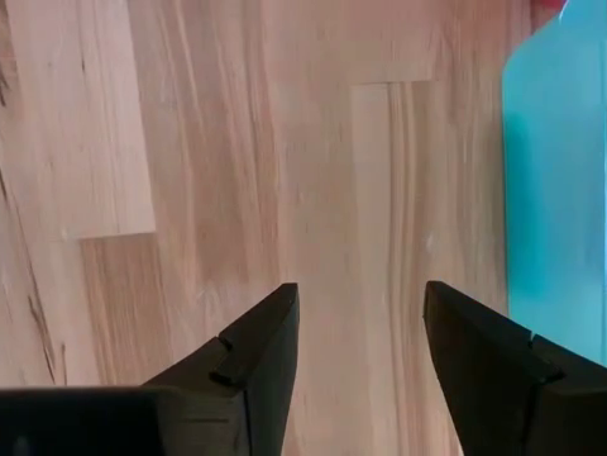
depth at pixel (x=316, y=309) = 19 centimeters.
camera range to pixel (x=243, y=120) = 17 centimeters.
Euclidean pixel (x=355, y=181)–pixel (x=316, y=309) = 6 centimeters.
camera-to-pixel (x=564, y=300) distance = 15 centimeters.
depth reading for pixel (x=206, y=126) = 17 centimeters.
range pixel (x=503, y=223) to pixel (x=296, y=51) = 12 centimeters.
